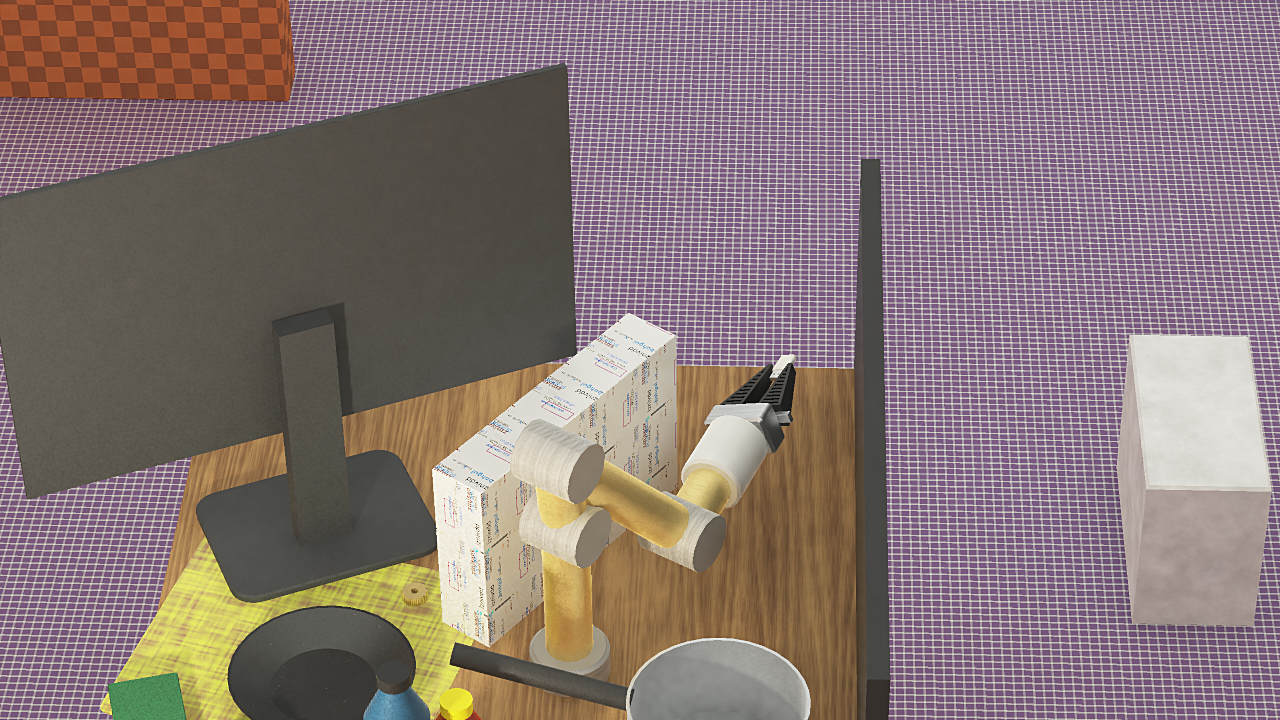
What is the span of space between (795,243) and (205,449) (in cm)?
200.0

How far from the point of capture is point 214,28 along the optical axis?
17.855 ft

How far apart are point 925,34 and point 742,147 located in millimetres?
443

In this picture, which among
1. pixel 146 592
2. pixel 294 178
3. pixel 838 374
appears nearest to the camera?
pixel 294 178

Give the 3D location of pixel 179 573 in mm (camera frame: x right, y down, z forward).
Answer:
(-462, 214, 3422)

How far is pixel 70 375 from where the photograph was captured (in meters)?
3.230

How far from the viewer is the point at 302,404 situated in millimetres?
3326

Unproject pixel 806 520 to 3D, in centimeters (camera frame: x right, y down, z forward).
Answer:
(16.9, 16.3, 347.1)

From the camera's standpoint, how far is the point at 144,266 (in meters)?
3.188

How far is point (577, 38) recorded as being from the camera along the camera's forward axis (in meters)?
5.661

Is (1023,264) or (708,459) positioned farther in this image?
(1023,264)

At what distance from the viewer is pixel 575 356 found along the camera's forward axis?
3.362m

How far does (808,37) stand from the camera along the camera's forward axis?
18.550 feet

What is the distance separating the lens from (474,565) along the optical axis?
327.3 centimetres

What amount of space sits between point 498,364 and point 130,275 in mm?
420

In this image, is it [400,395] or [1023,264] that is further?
[1023,264]

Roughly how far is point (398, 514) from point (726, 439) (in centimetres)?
36.3
